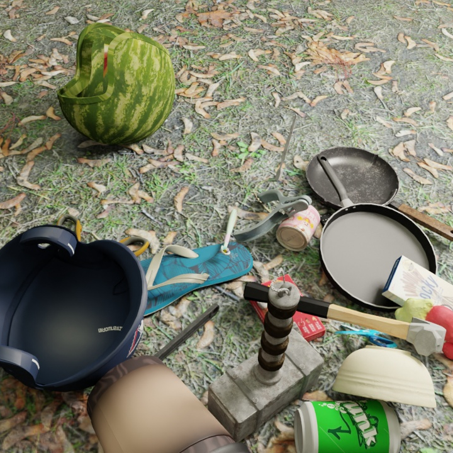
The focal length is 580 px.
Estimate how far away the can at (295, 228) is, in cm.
113.1
